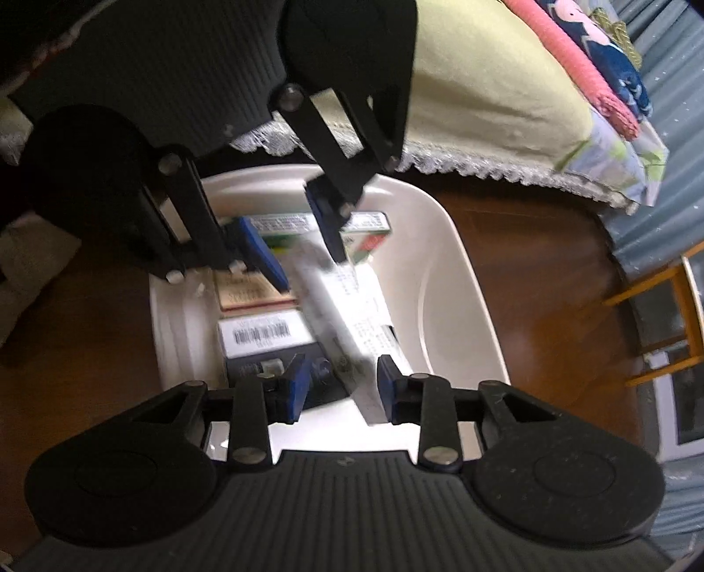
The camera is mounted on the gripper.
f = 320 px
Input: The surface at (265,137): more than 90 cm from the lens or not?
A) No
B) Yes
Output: A) No
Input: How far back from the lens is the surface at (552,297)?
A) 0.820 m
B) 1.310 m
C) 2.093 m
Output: A) 0.820 m
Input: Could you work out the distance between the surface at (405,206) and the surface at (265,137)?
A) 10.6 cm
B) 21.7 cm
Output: B) 21.7 cm
